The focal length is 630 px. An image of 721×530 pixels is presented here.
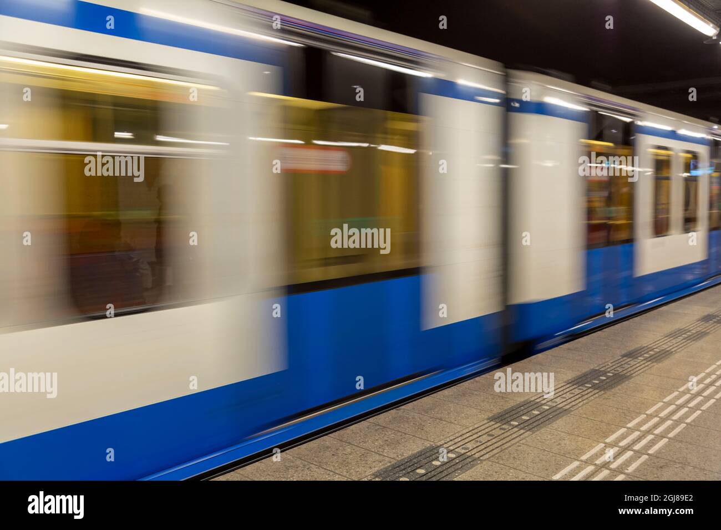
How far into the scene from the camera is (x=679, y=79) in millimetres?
14875

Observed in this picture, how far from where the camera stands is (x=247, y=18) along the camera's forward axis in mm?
3244

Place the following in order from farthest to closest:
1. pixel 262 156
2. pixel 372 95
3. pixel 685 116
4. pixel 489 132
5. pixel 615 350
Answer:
pixel 685 116 → pixel 615 350 → pixel 489 132 → pixel 372 95 → pixel 262 156

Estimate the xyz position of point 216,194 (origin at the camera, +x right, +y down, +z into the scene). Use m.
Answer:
(-0.70, -0.35, 3.10)

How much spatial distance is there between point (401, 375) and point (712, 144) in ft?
26.5

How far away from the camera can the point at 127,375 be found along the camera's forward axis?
2777 mm

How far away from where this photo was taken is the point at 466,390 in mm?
4816

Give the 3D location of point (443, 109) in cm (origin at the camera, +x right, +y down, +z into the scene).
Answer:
(58, -109, 445)

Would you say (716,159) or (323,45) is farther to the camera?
(716,159)

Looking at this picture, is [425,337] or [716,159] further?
[716,159]

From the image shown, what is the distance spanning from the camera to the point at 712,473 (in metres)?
3.44

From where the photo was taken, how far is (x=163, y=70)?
9.45 ft

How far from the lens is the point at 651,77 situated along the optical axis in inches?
589

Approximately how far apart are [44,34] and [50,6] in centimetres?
12

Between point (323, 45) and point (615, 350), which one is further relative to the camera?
point (615, 350)

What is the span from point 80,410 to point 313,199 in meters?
1.61

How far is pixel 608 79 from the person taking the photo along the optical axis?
15.8m

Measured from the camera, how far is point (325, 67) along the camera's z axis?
12.0 feet

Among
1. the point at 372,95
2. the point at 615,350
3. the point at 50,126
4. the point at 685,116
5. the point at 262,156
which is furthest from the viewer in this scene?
the point at 685,116

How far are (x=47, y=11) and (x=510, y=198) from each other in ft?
12.3

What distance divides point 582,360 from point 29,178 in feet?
15.8

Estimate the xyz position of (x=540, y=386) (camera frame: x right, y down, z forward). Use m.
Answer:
(1.42, 0.95, 4.99)

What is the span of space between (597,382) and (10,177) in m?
4.42
